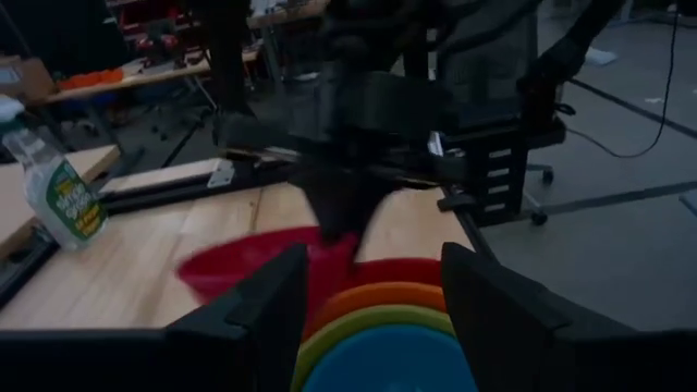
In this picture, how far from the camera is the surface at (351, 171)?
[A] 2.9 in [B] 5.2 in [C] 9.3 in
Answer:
C
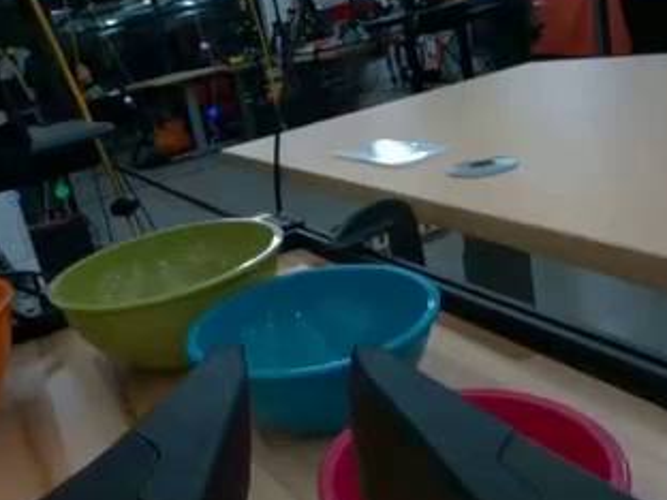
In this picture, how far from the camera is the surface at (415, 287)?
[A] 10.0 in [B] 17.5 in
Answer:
B
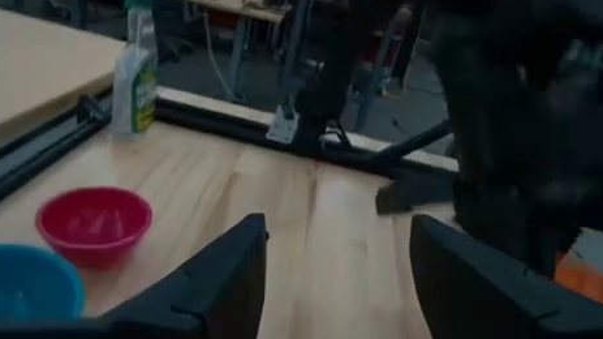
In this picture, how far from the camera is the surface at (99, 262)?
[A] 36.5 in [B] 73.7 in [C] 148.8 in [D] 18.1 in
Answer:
D
